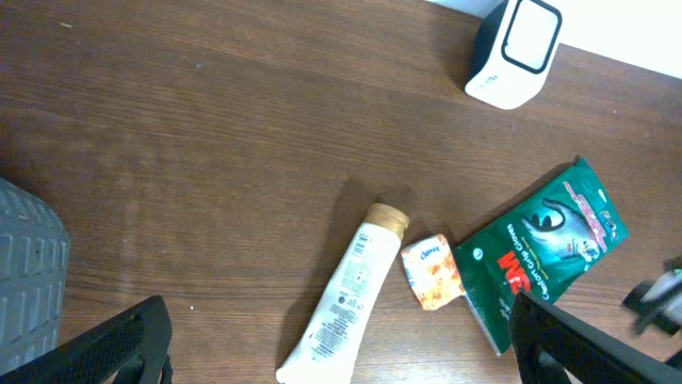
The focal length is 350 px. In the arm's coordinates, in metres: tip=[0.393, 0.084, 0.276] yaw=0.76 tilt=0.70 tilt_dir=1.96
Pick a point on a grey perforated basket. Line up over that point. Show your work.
Grey perforated basket: pixel (34, 239)
Where the gripper would land: (259, 273)
Gap right in the picture ≈ -0.153 m
Gap up in the picture ≈ 0.024 m
Picture right, in the arm's axes = (cos(yaw), sin(yaw)) = (cos(0.76), sin(0.76)) = (0.725, 0.689)
Picture up, in the arm's axes = (-sin(yaw), cos(yaw)) = (-0.689, 0.725)
Move = gap right × picture right + gap up × picture up = -0.153 × (0.725, 0.689) + 0.024 × (-0.689, 0.725) = (-0.127, -0.088) m
Goal = tip + move = (0.393, 0.084) + (-0.127, -0.088) = (0.266, -0.004) m
Distance to move = √((-0.127)² + (-0.088)²) = 0.155 m
Lined up before moving (within 0.02 m)? 0.155 ≥ 0.02, so no
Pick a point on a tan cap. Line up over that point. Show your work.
Tan cap: pixel (385, 217)
Where the gripper would land: (259, 273)
Gap right in the picture ≈ 0.125 m
Gap up in the picture ≈ 0.060 m
Picture right, in the arm's axes = (cos(yaw), sin(yaw)) = (cos(0.76), sin(0.76)) = (0.725, 0.689)
Picture up, in the arm's axes = (-sin(yaw), cos(yaw)) = (-0.689, 0.725)
Move = gap right × picture right + gap up × picture up = 0.125 × (0.725, 0.689) + 0.060 × (-0.689, 0.725) = (0.049, 0.130) m
Goal = tip + move = (0.393, 0.084) + (0.049, 0.130) = (0.442, 0.214) m
Distance to move = √(0.049² + 0.130²) = 0.139 m
Lined up before moving (within 0.02 m)? 0.139 ≥ 0.02, so no
